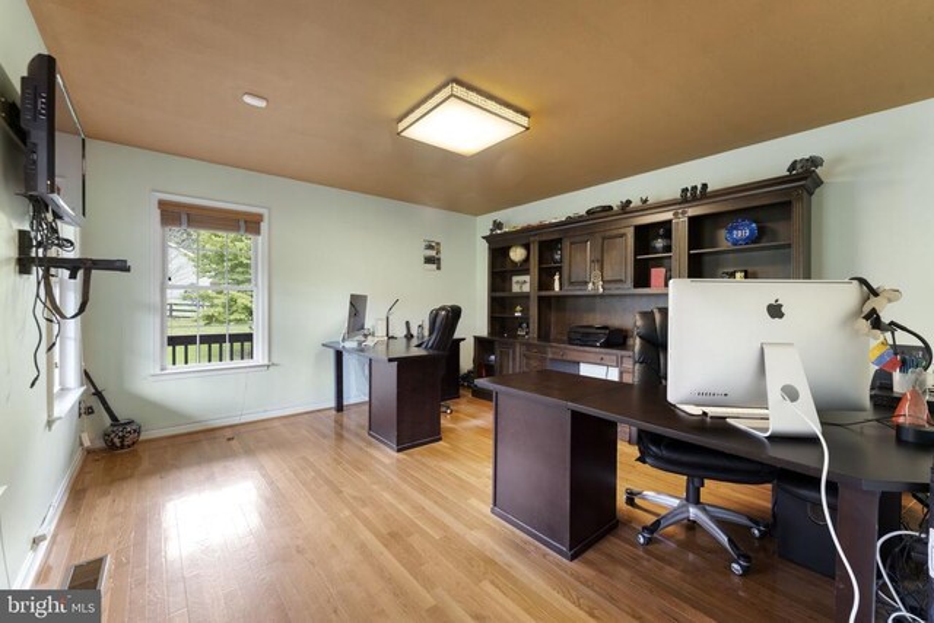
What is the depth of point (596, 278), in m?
4.031
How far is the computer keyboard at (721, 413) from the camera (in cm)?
146.3
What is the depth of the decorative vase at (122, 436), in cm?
311.5
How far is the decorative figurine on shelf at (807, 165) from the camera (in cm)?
267.6
